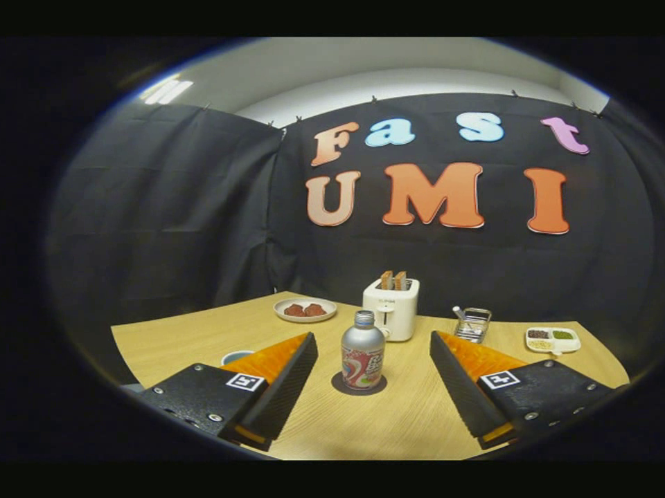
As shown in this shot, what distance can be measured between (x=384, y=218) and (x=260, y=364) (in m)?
0.826

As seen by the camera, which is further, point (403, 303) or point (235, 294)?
point (235, 294)

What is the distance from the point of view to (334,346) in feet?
1.743

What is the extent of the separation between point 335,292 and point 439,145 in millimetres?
855

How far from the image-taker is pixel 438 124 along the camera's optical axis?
27.24 inches

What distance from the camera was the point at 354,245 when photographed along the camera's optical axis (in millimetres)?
955

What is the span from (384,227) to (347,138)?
510 millimetres

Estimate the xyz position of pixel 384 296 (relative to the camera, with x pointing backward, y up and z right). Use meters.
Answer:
(-0.539, -0.135, 0.126)

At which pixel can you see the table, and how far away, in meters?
[395, 422], 0.249 meters

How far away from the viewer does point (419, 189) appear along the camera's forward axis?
0.770m

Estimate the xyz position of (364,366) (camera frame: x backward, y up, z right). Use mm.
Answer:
(-321, -220, 44)

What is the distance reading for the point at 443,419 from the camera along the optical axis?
23.1 cm

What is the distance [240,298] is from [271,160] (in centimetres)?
83.8

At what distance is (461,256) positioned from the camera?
0.705 meters

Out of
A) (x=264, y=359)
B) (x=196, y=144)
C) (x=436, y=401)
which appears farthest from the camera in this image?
(x=196, y=144)

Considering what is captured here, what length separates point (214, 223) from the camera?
952 mm

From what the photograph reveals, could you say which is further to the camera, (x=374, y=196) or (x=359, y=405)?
(x=374, y=196)

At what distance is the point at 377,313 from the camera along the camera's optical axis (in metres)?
0.544
